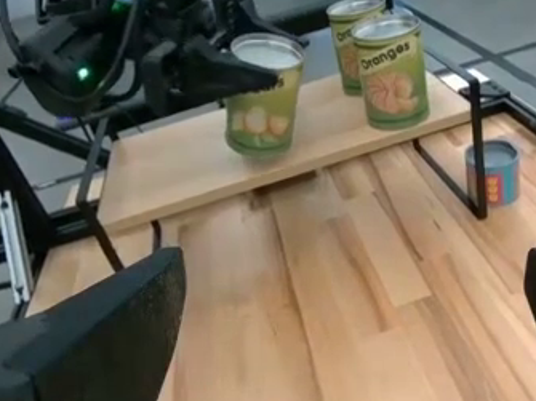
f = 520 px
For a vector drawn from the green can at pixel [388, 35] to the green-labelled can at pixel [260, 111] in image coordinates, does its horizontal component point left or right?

left

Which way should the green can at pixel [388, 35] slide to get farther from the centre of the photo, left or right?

right

